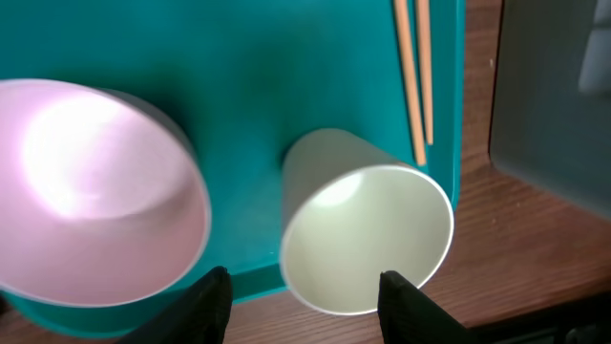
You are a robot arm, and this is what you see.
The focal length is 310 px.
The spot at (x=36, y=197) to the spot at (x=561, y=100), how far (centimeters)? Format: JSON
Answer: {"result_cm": 29.4}
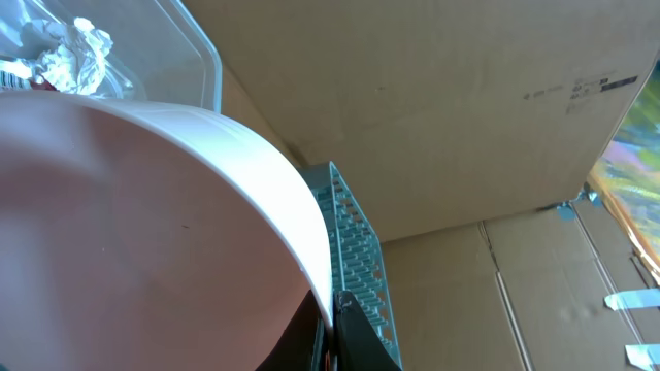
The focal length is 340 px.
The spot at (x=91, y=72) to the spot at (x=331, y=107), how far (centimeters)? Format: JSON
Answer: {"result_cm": 47.9}
